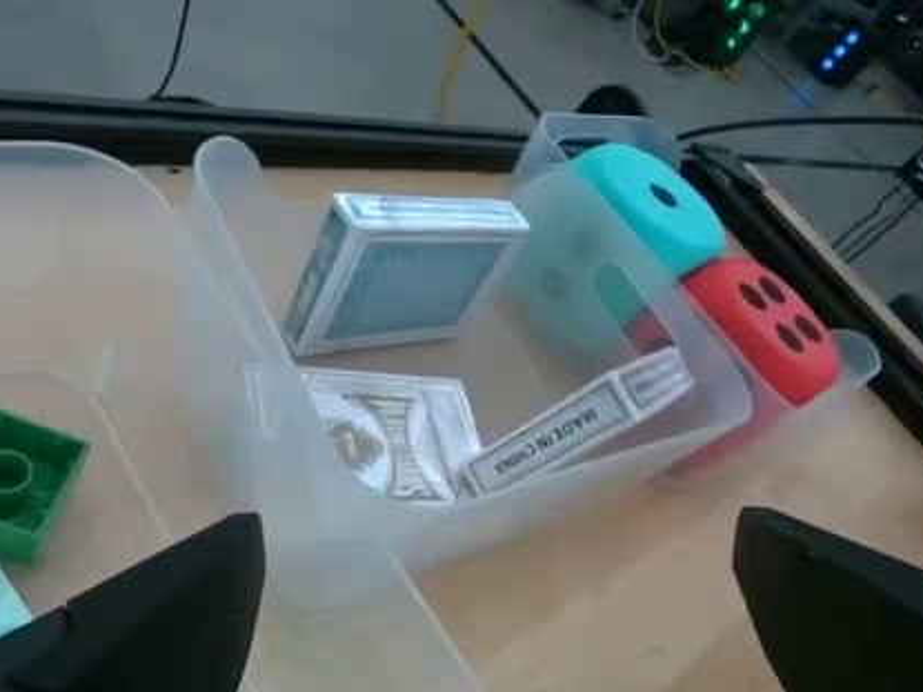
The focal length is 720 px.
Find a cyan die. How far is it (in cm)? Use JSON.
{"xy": [588, 274], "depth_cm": 33.6}
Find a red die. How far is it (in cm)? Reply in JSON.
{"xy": [775, 332], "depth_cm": 32.1}
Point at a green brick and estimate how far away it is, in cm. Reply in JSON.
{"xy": [1, 475], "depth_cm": 19.1}
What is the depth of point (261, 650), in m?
0.217
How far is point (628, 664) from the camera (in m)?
0.281
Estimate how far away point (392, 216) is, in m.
0.259
